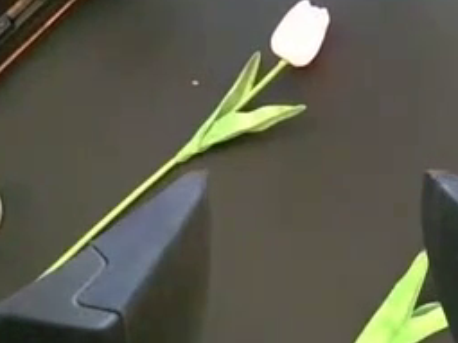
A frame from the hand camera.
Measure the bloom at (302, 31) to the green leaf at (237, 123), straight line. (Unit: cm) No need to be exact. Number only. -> 8
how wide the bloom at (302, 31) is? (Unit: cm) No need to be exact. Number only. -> 3
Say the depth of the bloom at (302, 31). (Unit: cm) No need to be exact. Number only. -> 42
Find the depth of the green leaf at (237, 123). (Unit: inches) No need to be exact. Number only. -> 16
